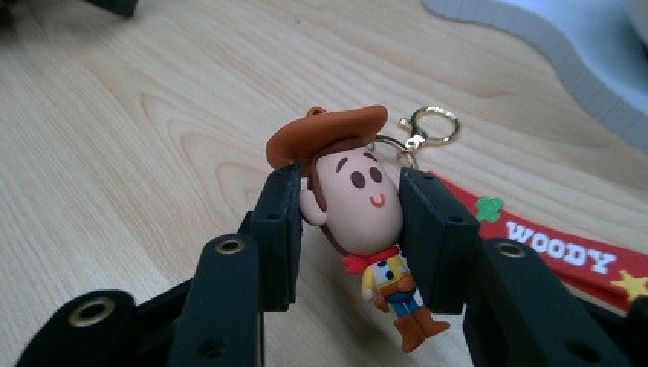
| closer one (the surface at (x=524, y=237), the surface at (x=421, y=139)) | The surface at (x=524, y=237). |
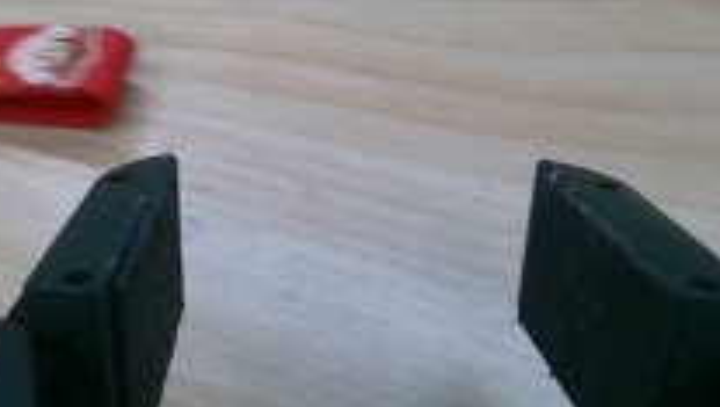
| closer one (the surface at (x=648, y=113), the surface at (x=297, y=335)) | The surface at (x=297, y=335). |
